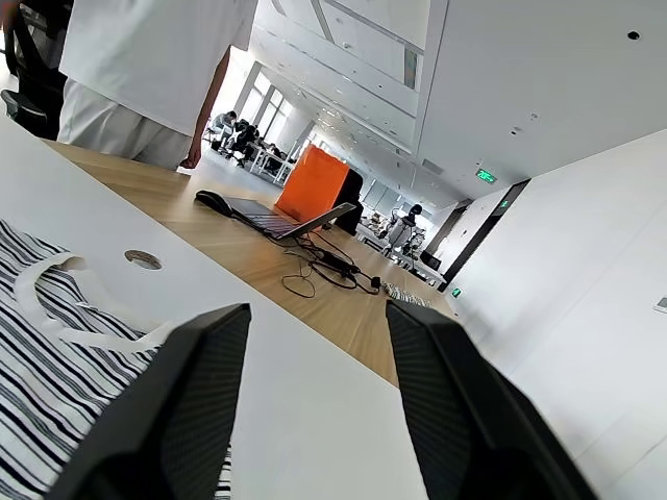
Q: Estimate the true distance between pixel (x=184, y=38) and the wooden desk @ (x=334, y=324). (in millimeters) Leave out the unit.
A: 865
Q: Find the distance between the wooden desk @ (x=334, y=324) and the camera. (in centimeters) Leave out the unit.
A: 54.0
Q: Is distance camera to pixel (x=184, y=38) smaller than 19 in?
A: No
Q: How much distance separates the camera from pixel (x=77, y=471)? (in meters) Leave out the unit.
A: 0.047
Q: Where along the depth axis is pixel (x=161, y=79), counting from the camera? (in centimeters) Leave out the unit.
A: 84.2
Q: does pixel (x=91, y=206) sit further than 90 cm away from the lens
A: No
